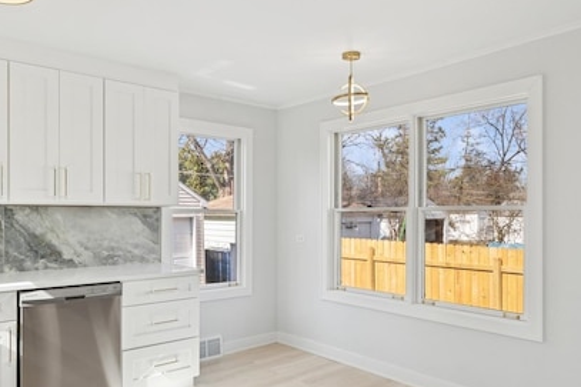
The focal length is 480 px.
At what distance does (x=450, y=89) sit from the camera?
3.81 metres

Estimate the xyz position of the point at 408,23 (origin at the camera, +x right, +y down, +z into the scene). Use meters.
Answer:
(0.72, -1.05, 3.05)

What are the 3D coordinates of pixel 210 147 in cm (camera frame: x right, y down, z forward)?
(-81, -46, 471)

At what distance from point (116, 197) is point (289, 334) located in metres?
2.46

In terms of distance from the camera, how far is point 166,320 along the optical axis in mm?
3503

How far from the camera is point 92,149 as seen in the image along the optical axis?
11.4 feet

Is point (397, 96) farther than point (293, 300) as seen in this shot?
No

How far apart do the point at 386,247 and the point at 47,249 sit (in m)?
2.82

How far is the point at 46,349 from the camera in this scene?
2846 mm

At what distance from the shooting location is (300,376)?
406 centimetres

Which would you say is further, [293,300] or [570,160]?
[293,300]

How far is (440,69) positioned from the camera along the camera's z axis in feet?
12.7

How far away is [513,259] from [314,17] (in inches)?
84.9

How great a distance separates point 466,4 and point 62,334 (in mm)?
3147

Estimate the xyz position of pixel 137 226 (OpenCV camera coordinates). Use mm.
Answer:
(-1339, 287, 4040)

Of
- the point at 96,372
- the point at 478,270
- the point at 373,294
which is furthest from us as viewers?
the point at 373,294

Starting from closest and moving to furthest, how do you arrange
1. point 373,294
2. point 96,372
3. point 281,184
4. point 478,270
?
point 96,372, point 478,270, point 373,294, point 281,184

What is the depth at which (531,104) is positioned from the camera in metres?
3.36

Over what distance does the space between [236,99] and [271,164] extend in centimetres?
82

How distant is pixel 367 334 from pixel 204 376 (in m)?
1.48

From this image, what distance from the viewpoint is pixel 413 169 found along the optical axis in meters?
4.06

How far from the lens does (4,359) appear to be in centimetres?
271

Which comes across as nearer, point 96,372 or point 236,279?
point 96,372
